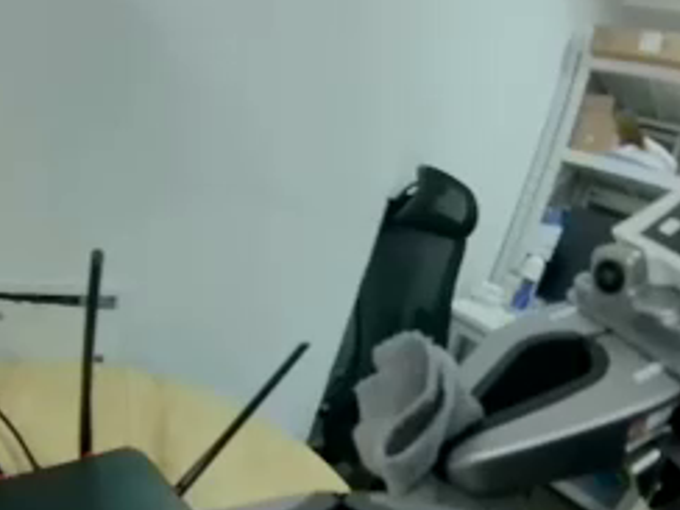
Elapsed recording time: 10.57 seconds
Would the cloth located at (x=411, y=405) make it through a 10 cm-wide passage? Yes.
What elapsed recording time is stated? 10.57 seconds
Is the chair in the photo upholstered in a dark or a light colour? The chair is dark, appearing black.
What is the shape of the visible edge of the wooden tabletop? Curved, like a rounded arc.
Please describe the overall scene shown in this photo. The photo shows a tilted view of an indoor workspace with a pale wall, a black high-backed chair and a light wooden table. A dark device with upright black rods stands at the lower left, while a grey piece of equipment with a crumpled grey cloth on it occupies the lower right. Shelves holding boxes and assorted items are visible in the background on the right.
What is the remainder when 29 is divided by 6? The remainder is 5.
